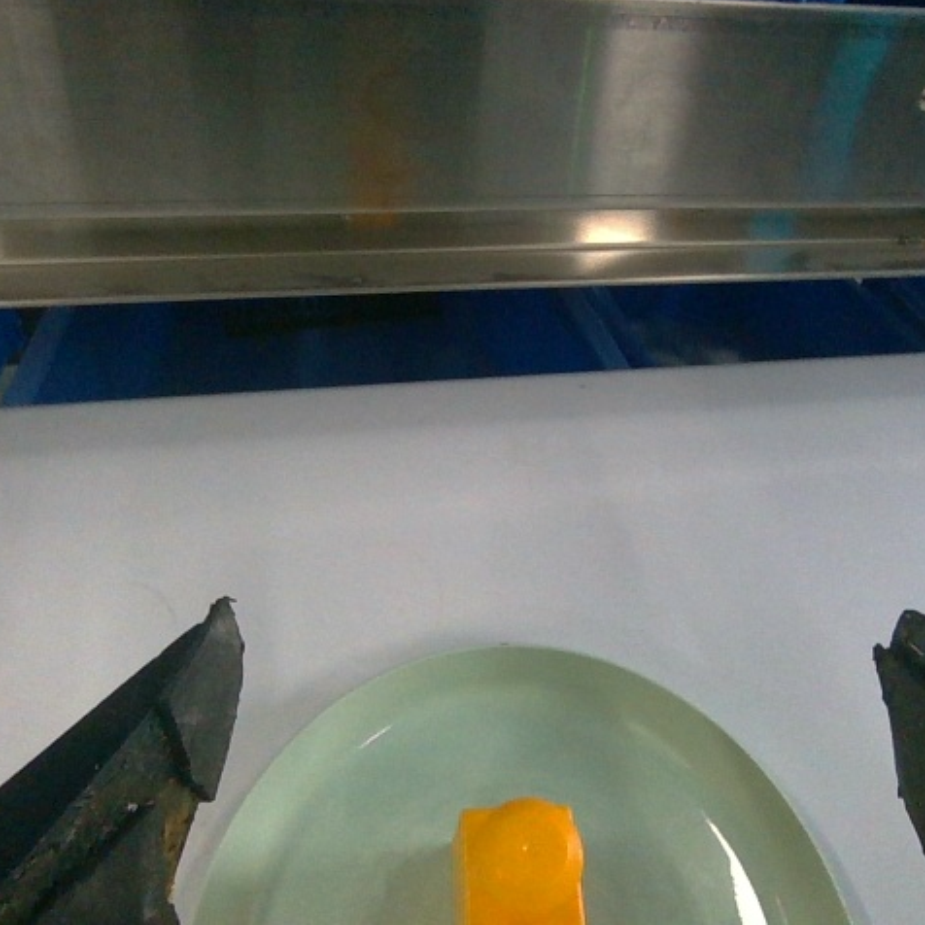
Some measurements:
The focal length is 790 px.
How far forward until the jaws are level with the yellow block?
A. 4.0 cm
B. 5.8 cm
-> A
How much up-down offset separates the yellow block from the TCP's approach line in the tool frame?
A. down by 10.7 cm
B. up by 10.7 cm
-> A
